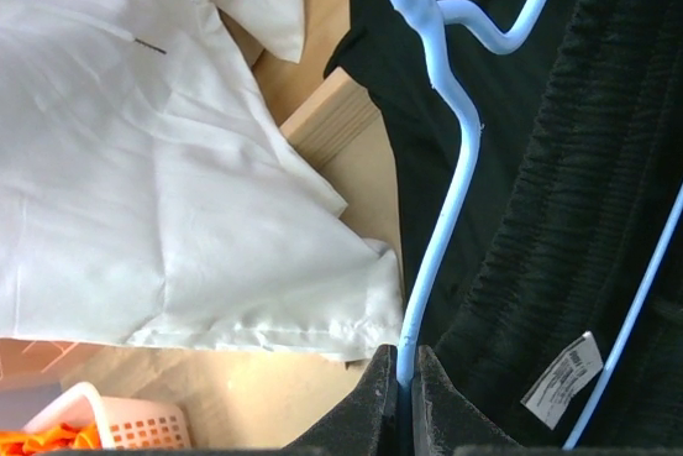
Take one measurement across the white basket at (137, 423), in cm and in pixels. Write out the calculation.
True span ≈ 14.3 cm
Edges: (48, 406), (188, 433)
Span in the image = √((188 - 48)² + (433 - 406)²) = 143 px
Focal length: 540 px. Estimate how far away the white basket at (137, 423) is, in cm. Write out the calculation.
Depth = focal length × true span / span in the image = 540 × 14.3 / 143 = 54.0 cm
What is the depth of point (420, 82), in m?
0.334
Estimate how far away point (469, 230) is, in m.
0.343
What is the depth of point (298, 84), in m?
0.461
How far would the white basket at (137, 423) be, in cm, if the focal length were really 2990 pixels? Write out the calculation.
Depth = focal length × true span / span in the image = 2990 × 14.3 / 143 = 299.0 cm
